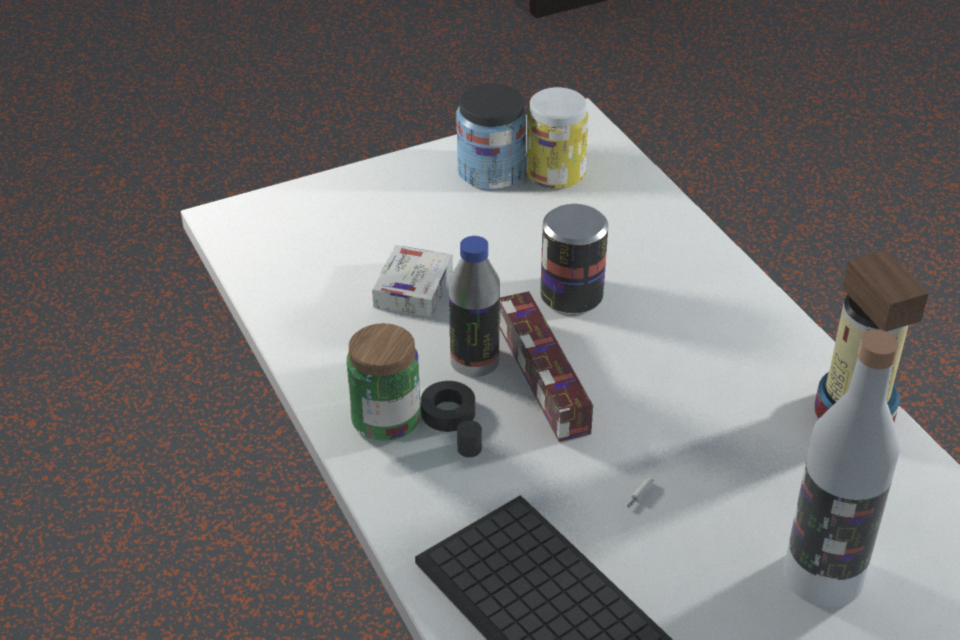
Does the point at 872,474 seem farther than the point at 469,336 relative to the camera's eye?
No

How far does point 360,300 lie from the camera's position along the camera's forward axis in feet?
5.589

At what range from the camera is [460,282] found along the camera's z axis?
1.531 metres

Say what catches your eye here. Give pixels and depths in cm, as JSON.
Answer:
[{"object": "jar", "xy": [383, 381], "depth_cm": 147.0}]

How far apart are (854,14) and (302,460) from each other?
1.908 m

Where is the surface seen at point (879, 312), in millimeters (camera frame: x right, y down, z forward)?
(390, -7, 1422)

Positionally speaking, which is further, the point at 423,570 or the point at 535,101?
the point at 535,101

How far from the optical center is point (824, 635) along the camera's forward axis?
134.4 centimetres

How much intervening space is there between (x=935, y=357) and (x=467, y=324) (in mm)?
1344

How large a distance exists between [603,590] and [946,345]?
148.2 centimetres

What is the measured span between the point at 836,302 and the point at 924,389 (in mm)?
259

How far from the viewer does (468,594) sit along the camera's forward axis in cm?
135.9

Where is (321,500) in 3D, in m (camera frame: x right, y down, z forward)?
(-0.256, 0.292, 2.356)

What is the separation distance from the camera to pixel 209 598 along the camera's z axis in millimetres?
2208

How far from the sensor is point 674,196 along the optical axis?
185.7 centimetres

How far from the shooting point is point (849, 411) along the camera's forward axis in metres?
1.237

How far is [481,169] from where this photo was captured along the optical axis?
1.843 meters

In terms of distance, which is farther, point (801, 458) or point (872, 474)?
point (801, 458)
